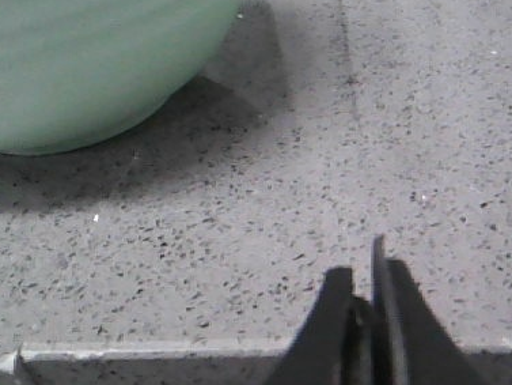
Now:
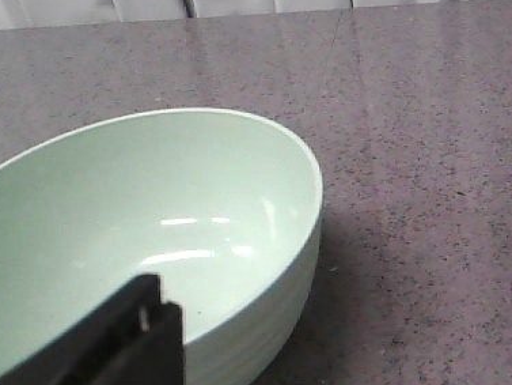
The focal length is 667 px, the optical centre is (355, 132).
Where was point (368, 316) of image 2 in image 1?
[319, 65]
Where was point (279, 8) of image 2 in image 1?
out of view
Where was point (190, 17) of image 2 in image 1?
out of view
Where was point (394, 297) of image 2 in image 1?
[351, 49]
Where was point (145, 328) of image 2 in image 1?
on the gripper
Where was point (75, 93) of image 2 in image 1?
out of view
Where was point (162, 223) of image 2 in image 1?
out of view
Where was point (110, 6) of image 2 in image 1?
out of view
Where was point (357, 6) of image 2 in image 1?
out of view
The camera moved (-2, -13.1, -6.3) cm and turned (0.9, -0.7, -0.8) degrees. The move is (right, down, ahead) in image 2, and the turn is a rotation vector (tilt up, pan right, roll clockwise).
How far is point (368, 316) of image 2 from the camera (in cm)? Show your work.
In image 1: (319, 65)
Lens distortion: small
Without the rotation = (319, 65) rotated by (-0.9, 0.7, 0.8) degrees = (328, 75)
Disparity in y = 75 - 316 = -241 px
Pixels from centre = 75 - 132 = -57 px
Depth = (focal length × move down - pixels from centre × move ahead) / disparity = (667 × (-13.1) - (-57) × (-6.3)) / (-241) = (-8737.7 - 359.1) / (-241) = -9096.8 / (-241) = 37.7 cm
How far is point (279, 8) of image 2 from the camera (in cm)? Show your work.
In image 1: out of view, so can't triangulate
Depth ≈ 79.4 cm
